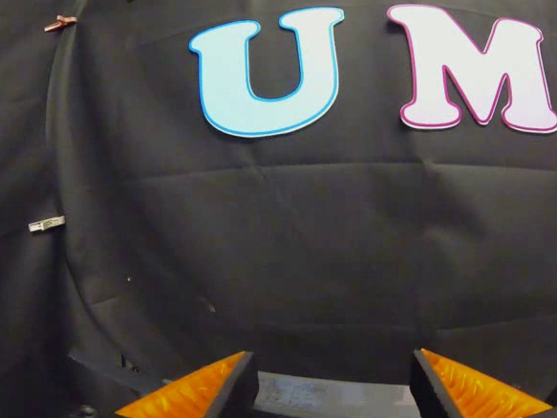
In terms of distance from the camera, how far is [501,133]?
0.477m

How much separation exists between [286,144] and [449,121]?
314 millimetres

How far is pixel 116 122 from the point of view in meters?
0.661

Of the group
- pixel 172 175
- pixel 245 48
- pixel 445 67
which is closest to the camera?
pixel 445 67

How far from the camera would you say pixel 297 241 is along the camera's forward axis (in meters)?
0.615

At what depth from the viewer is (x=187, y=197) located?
25.68 inches

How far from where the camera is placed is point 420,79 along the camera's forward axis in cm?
49.8

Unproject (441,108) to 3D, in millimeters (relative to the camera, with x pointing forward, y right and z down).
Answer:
(500, 292, -225)

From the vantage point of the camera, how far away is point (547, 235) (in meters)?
0.479

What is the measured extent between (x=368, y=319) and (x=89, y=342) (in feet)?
2.626

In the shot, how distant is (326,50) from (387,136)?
0.755ft

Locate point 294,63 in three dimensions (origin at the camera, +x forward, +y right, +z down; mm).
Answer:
(549, 18, -324)

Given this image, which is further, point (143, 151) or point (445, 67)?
point (143, 151)

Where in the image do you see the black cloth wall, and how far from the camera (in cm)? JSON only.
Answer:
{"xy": [330, 243], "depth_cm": 60.0}

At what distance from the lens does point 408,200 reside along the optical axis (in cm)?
54.9

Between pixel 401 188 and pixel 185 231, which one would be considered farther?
pixel 185 231

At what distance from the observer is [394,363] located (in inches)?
24.02

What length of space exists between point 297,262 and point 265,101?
1.217ft
